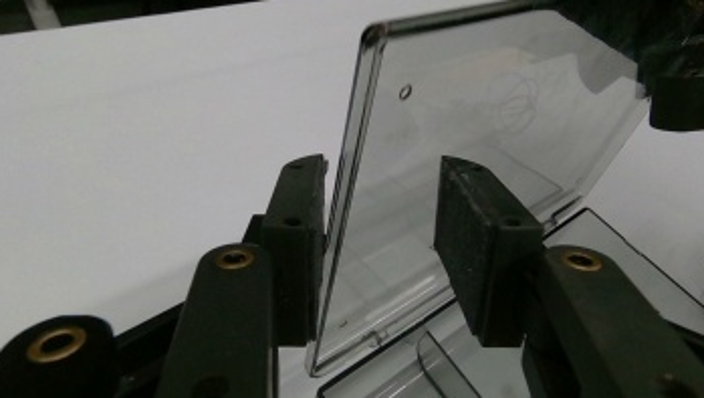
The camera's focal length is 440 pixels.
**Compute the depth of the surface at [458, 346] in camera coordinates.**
22.0 centimeters

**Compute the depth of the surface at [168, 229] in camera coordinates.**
23.1 centimeters

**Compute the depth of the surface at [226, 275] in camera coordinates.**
6.7 centimeters

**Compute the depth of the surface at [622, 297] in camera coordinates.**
6.4 centimeters

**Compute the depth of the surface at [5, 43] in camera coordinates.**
29.8 centimeters

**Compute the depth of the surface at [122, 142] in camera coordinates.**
26.2 centimeters

